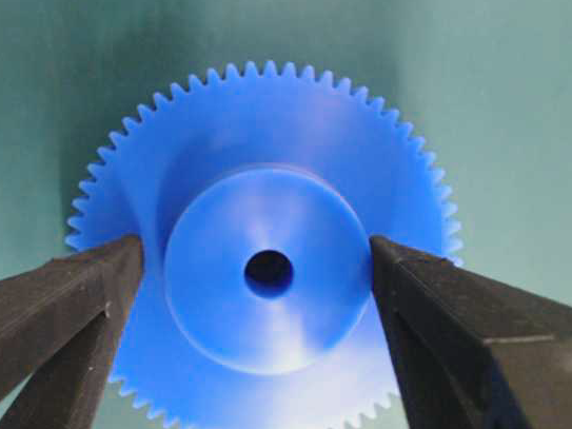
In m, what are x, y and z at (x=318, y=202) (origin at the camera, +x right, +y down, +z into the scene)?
(0.008, -0.003, 0.157)

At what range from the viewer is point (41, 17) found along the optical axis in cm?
17.3

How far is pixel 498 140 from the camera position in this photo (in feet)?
0.634

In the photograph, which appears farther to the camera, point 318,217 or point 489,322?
point 318,217

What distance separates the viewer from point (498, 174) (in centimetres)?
19.4

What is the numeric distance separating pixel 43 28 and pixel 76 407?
0.100 metres

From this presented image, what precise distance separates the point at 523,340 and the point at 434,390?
1.49 inches

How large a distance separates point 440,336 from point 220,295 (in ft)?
0.199

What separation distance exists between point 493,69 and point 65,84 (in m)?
0.118

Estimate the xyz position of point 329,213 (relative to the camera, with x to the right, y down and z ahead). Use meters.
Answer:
(0.010, 0.000, 0.157)

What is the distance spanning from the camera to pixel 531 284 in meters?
0.198

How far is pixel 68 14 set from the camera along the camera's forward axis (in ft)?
0.570

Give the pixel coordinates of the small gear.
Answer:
(268, 257)

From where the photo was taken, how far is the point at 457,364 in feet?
0.357

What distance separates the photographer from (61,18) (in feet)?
0.570

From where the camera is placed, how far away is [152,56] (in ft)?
0.586
